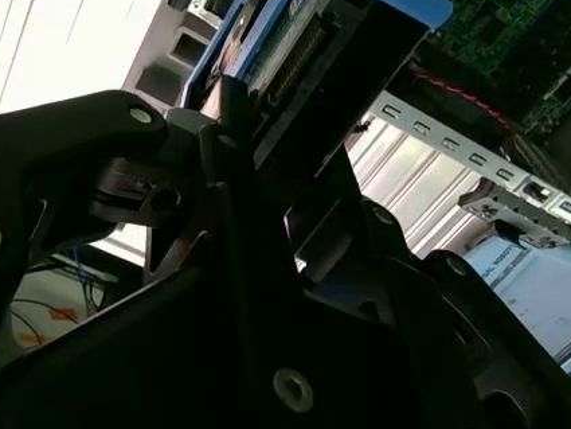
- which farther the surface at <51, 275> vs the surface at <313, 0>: surface at <51, 275>
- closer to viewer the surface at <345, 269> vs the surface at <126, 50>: surface at <345, 269>
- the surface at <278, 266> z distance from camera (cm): 8.6
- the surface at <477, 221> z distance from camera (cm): 58.6
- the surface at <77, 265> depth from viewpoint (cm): 145.6
